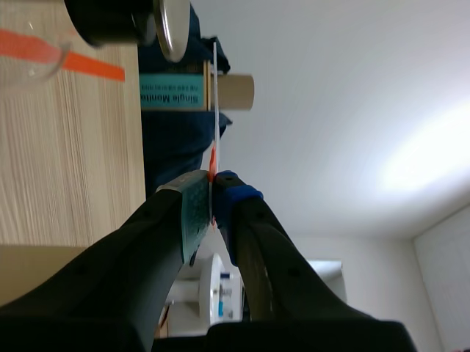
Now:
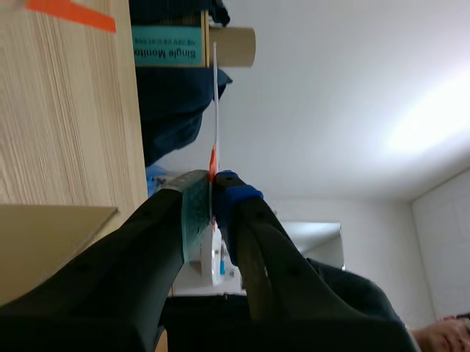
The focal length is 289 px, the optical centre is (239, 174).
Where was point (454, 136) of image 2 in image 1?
[450, 173]
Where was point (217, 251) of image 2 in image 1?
[215, 291]
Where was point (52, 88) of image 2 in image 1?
[65, 134]
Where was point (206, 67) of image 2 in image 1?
[207, 110]
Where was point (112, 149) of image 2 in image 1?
[116, 190]
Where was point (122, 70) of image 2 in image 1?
[129, 114]
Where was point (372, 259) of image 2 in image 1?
[376, 299]
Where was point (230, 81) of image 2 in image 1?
[230, 122]
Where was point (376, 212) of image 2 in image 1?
[377, 249]
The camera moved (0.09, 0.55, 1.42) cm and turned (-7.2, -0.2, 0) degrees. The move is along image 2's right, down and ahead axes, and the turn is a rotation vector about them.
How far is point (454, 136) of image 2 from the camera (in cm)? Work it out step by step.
Same point in image 1: (450, 173)
Lens distortion: small
Corrected for the turn = (450, 173) rotated by (7.2, 0.2, 0) degrees = (453, 136)
Disparity in x = 453 - 454 = -1 px, too small to triangulate
Depth by eye ~ 155.5 cm
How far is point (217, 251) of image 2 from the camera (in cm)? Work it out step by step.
Same point in image 1: (215, 291)
Lens distortion: small
Corrected for the turn = (215, 291) rotated by (7.2, 0.2, 0) degrees = (217, 251)
Disparity in x = 217 - 217 = 0 px, too small to triangulate
Depth by eye ~ 237.9 cm
